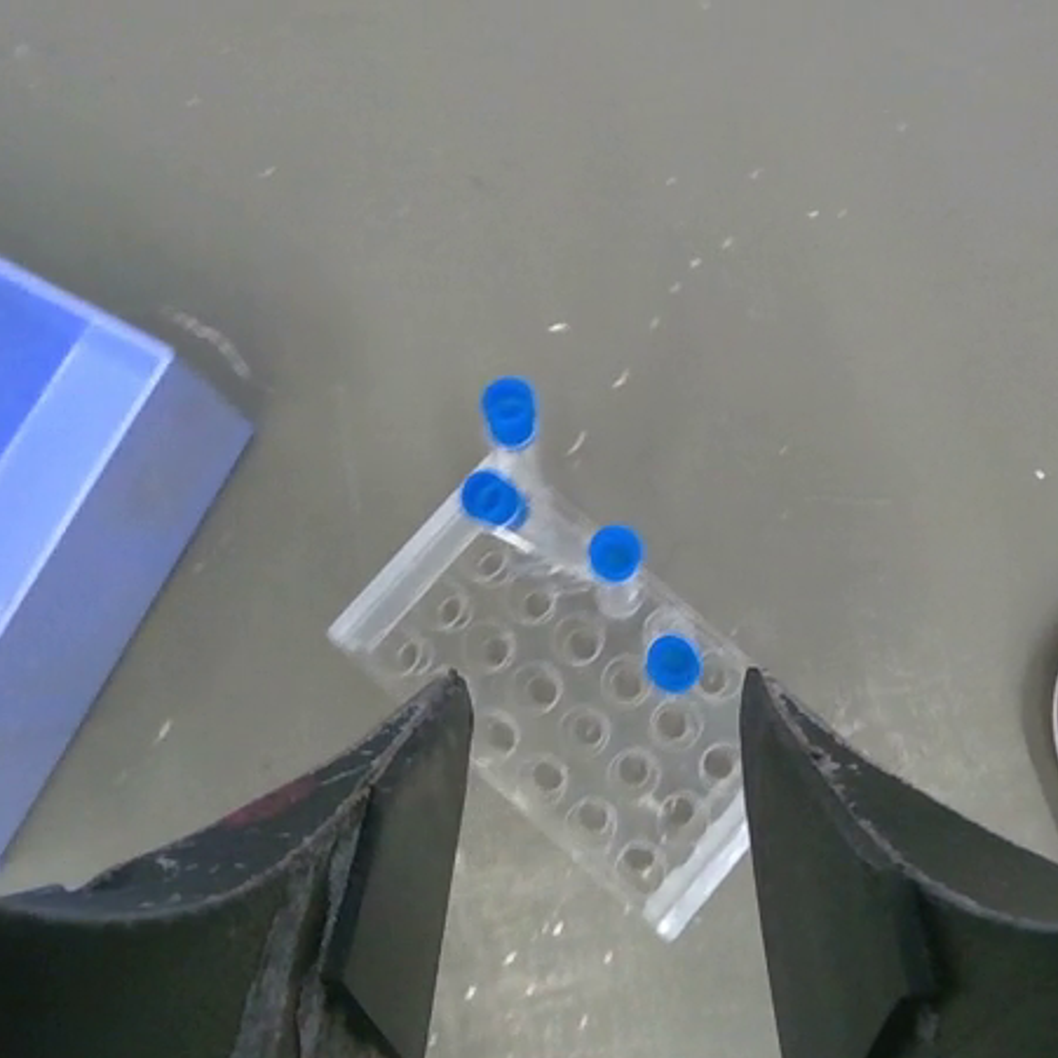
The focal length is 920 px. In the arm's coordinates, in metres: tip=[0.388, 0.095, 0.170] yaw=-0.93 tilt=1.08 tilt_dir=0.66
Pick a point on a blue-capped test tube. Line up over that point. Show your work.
Blue-capped test tube: at (615, 550)
Going straight down, the gripper lands at: (620, 728)
Error right in the picture ≈ -0.001 m
Error up in the picture ≈ 0.038 m
Picture right, in the arm's axes = (cos(yaw), sin(yaw)) = (cos(-0.93), sin(-0.93)) = (0.598, -0.802)
Picture up, in the arm's axes = (-sin(yaw), cos(yaw)) = (0.802, 0.598)
Move = error right × picture right + error up × picture up = -0.001 × (0.598, -0.802) + 0.038 × (0.802, 0.598) = (0.030, 0.024) m
Target = tip + move = (0.388, 0.095) + (0.030, 0.024) = (0.418, 0.119) m
Distance to move = √(0.030² + 0.024²) = 0.038 m
Lined up already (within 0.02 m)? 0.038 ≥ 0.02, so no
